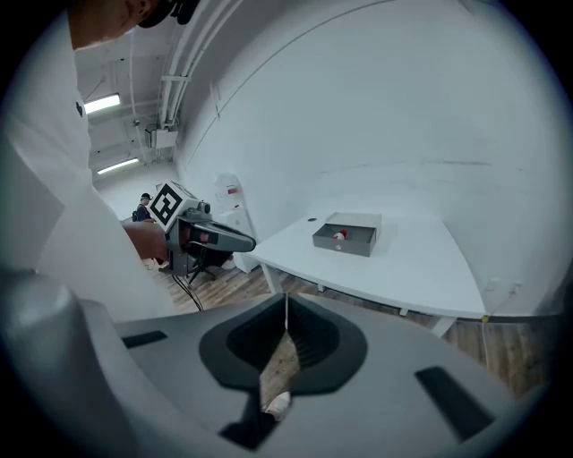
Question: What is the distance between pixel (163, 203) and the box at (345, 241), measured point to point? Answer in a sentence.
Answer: Pixel (163, 203) and the box at (345, 241) are 48.6 centimeters apart.

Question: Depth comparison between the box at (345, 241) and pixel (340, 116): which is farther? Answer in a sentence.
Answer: When the box at (345, 241) and pixel (340, 116) are compared by camera distance, the farther is pixel (340, 116).

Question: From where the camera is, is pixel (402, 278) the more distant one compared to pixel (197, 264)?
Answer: Yes

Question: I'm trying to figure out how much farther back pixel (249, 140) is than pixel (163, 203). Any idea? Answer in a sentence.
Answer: Pixel (249, 140) sits deeper in the scene than pixel (163, 203), by 85.9 centimeters.

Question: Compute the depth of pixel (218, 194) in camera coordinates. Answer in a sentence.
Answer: The distance between the lens and pixel (218, 194) is 125.8 centimeters.

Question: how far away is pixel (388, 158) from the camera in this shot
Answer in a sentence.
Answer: Pixel (388, 158) is at a depth of 55.3 centimeters.

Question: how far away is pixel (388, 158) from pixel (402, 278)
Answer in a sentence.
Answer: Between pixel (402, 278) and pixel (388, 158), the distance is 58.8 centimeters.

